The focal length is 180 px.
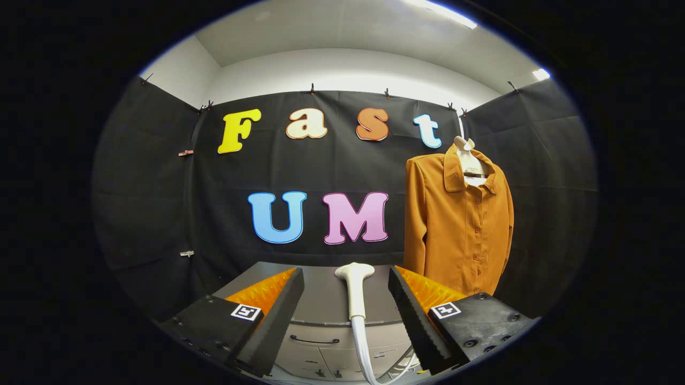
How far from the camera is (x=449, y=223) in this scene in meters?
0.407

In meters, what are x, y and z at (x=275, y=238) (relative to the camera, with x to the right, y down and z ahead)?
(-0.381, 0.240, 0.879)

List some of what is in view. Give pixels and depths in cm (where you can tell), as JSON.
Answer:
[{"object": "grey desk", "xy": [321, 299], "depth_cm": 35.8}, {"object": "white hanger", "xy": [468, 158]}]

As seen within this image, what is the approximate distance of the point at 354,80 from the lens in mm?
972

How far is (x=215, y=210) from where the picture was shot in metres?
0.821

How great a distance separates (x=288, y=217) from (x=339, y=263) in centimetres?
40.4

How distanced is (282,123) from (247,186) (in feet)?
1.531

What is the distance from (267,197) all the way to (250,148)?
34.7cm

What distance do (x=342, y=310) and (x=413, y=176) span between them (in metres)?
0.416

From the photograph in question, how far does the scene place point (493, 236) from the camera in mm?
403

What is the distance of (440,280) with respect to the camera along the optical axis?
15.05 inches

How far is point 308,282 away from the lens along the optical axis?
0.451 m

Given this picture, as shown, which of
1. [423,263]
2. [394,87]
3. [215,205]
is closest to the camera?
[423,263]

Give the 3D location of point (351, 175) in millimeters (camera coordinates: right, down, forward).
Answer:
(29, -151, 950)

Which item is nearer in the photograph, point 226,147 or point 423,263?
point 423,263

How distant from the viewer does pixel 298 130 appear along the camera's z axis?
2.958 ft

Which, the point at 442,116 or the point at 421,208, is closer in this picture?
the point at 421,208

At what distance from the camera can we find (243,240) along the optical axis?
0.848 meters
